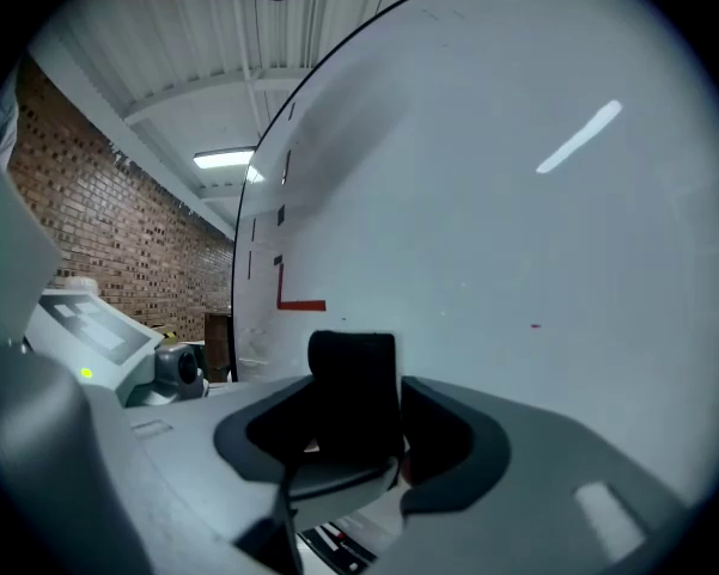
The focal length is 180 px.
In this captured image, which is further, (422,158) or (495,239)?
(422,158)

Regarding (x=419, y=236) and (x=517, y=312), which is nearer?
(x=517, y=312)

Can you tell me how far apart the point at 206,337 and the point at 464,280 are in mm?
2080

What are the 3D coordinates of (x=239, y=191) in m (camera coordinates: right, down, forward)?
(-1.772, -1.431, 2.225)

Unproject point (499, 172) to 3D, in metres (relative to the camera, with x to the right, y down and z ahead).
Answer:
(0.070, -0.058, 0.069)

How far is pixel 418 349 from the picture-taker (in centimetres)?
9.9

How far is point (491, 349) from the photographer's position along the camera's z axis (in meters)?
0.072

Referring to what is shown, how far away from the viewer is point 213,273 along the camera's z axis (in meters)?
2.634

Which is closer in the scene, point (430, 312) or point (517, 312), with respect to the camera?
point (517, 312)

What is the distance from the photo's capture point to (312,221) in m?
0.185

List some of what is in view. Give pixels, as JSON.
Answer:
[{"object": "ledge", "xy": [333, 555]}, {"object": "black eraser", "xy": [352, 385]}]

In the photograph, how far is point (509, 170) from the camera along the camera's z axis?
2.58 inches

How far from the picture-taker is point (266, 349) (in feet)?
0.910

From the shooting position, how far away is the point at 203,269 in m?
2.340

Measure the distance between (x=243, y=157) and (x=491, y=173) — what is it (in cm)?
195.0

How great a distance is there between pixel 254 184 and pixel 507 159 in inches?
21.30

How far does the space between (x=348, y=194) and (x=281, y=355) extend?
0.717 feet

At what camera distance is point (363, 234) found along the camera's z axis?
0.133 metres
